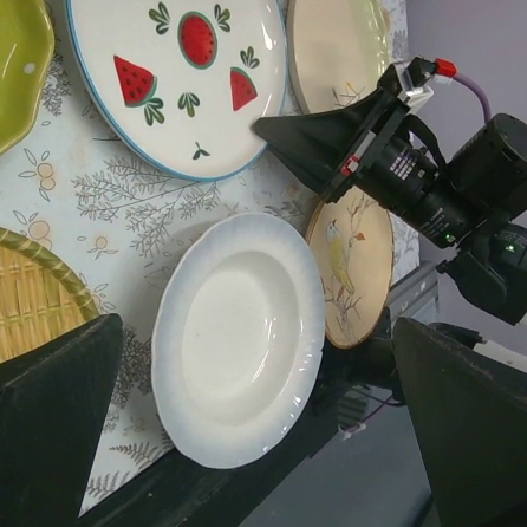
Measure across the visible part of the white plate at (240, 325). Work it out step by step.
Physical span ~ 20.3 cm
Edge pixels: (238, 215), (238, 466)
Span in pixels = 466 - 215 = 251 px
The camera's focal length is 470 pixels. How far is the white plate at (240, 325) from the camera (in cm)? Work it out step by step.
Distance = focal length * physical span / span in pixels = 470 * 20.3 / 251 = 38.0 cm
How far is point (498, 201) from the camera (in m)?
0.376
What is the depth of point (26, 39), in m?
0.254
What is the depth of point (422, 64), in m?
0.421
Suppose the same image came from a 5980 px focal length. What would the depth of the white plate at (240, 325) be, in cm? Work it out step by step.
Distance = focal length * physical span / span in pixels = 5980 * 20.3 / 251 = 483.6 cm
